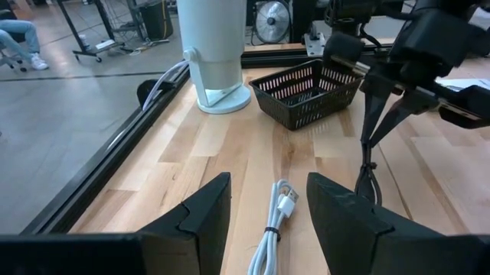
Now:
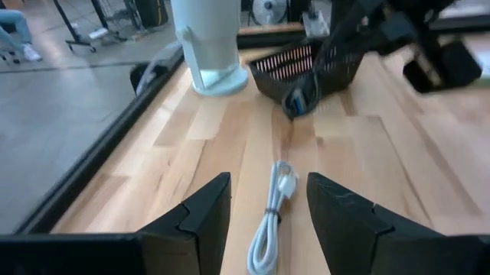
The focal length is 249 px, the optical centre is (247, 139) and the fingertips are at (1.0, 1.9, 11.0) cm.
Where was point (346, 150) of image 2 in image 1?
[343, 170]
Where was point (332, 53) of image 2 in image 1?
[332, 76]
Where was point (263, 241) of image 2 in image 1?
[263, 259]
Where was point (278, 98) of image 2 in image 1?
[279, 117]
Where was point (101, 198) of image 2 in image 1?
[107, 212]
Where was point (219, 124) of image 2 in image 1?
[222, 142]
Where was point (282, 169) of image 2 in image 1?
[282, 188]
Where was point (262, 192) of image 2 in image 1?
[262, 210]
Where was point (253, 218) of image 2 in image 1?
[253, 236]
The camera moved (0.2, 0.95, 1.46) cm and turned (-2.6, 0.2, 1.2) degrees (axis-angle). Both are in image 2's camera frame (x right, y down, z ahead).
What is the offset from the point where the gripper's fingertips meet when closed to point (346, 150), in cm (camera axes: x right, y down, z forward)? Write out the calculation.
In image 1: (343, 170)
Lens distortion: small
With the camera's turn undone = (343, 170) rotated by (2.6, -0.2, -1.2) degrees = (342, 157)
Disparity in y = 157 - 150 = 7 px, too small to triangulate
Depth by eye ≈ 29.4 cm
Right of the camera = (x - centre x) * depth / focal length = (346 - 247) * 29.4 / 249 = 11.7 cm
Down from the camera = (y - centre y) * depth / focal length = (150 - 139) * 29.4 / 249 = 1.3 cm
Offset = (right, down, depth) - fingertips = (11.7, 1.3, 29.4) - (1.0, 1.9, 11.0) = (10.7, -0.6, 18.4) cm
Would closing now pinch that exact spot? no
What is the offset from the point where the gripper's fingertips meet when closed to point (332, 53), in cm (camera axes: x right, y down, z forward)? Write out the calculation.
In image 1: (332, 76)
Lens distortion: small
With the camera's turn undone = (332, 76) rotated by (2.6, -0.2, -1.2) degrees = (331, 62)
Disparity in y = 62 - 53 = 9 px, too small to triangulate
Depth by eye ≈ 22.9 cm
Right of the camera = (x - centre x) * depth / focal length = (332 - 247) * 22.9 / 249 = 7.8 cm
Down from the camera = (y - centre y) * depth / focal length = (53 - 139) * 22.9 / 249 = -7.9 cm
Offset = (right, down, depth) - fingertips = (7.8, -7.9, 22.9) - (1.0, 1.9, 11.0) = (6.8, -9.8, 11.9) cm
Would closing now pinch that exact spot? no
